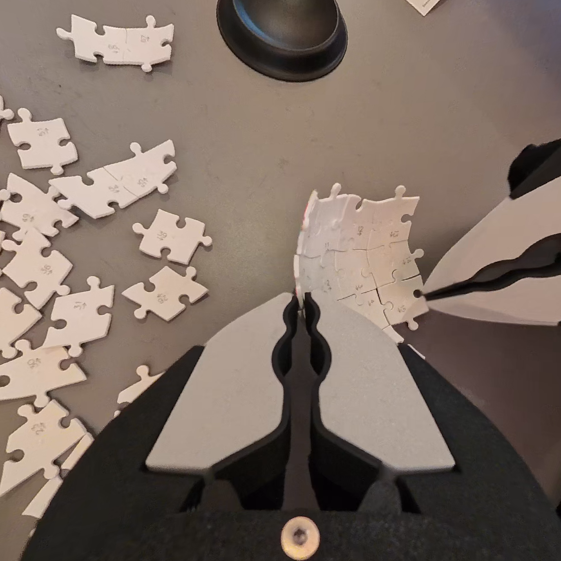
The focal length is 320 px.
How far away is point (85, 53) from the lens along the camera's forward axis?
21.3cm

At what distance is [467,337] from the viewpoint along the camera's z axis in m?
0.19

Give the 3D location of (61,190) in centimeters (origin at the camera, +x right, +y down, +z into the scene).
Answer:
(-11.2, -4.4, 18.2)

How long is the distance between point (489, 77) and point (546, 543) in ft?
1.05

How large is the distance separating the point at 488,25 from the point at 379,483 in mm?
367

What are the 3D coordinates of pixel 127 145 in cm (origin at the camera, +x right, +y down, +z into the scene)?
(-8.7, -7.6, 20.5)

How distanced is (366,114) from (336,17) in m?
0.07

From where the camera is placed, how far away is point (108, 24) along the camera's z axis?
0.750 feet

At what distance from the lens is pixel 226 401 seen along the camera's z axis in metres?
0.07

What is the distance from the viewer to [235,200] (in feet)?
0.67

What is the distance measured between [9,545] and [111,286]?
0.410 feet

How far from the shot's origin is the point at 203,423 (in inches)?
2.73

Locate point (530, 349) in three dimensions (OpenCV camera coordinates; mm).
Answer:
(169, 48, 194)

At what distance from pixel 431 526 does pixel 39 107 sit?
0.26 meters

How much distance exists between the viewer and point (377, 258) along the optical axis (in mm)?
186

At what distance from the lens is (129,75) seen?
21.9cm

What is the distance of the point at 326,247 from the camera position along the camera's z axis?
16.8cm
